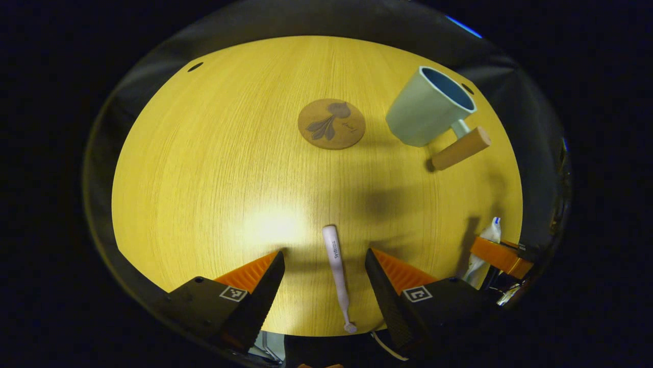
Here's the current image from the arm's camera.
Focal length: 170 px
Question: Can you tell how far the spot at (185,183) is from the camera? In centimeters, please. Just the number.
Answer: 15.3

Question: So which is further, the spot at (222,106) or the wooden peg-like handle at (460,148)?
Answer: spot at (222,106)

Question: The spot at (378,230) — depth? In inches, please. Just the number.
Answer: 6.4

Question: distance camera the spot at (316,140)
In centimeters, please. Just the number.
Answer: 17.2

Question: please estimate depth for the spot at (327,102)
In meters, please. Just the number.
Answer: 0.183

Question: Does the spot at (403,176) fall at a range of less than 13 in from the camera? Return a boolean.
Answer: true

